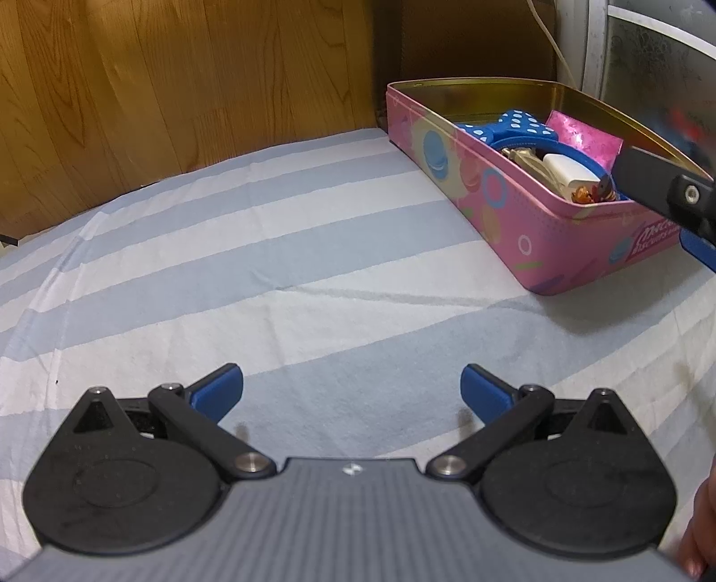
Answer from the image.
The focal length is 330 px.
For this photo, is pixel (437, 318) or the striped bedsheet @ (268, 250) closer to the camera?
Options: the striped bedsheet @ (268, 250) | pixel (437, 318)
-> pixel (437, 318)
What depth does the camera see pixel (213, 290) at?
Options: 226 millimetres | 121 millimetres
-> 226 millimetres
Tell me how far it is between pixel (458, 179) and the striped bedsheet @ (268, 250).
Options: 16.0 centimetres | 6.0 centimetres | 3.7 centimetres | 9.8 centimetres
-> 16.0 centimetres
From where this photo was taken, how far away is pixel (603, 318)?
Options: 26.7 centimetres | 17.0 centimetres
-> 17.0 centimetres
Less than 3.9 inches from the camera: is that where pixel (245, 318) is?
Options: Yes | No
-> No
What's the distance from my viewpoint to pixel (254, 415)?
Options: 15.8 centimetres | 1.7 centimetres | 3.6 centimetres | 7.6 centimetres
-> 15.8 centimetres
